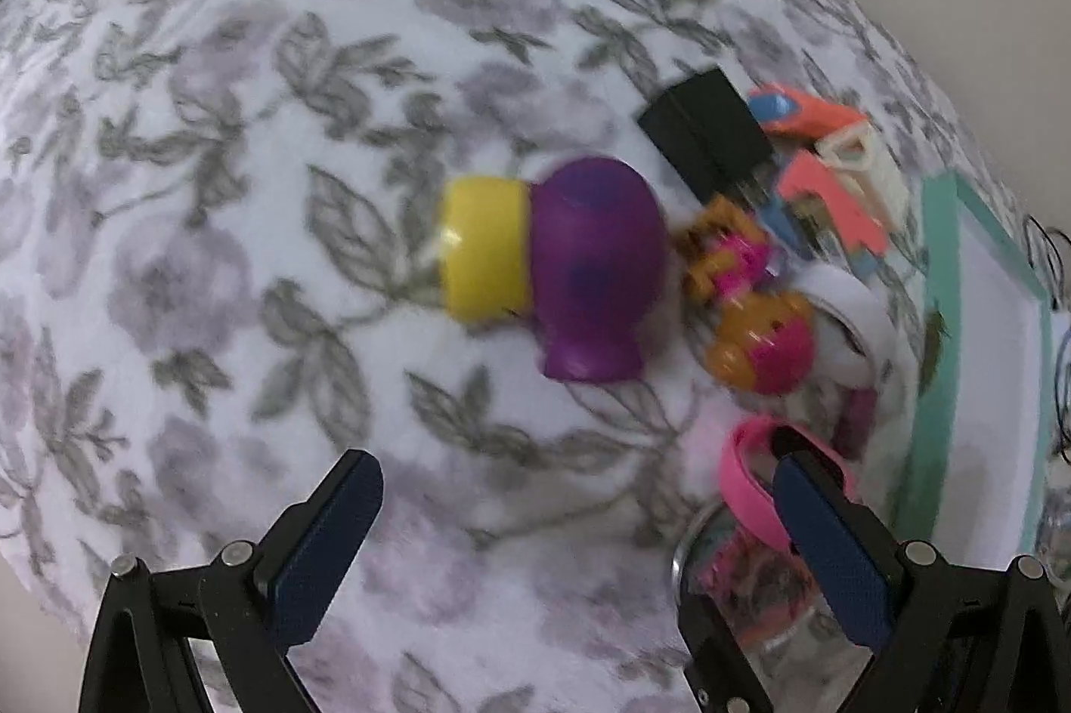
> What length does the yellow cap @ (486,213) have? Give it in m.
Maybe 0.04m.
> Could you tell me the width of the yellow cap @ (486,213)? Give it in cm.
It measures about 2cm.
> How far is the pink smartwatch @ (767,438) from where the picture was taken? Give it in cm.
Depth: 17cm.
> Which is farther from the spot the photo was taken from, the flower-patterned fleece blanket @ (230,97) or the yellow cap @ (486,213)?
The flower-patterned fleece blanket lies farther out.
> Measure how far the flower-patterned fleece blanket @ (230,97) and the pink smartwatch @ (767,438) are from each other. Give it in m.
Approximately 0.27m.
